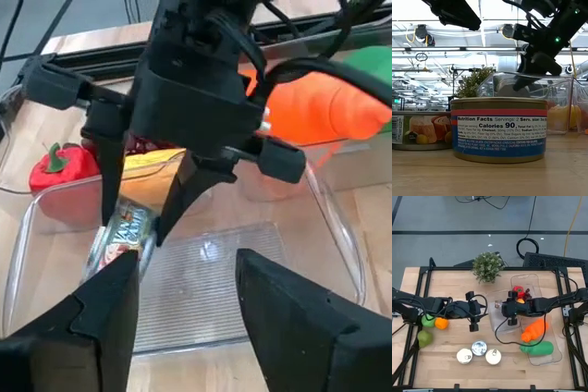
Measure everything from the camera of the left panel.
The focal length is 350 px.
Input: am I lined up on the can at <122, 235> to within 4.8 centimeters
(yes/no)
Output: no
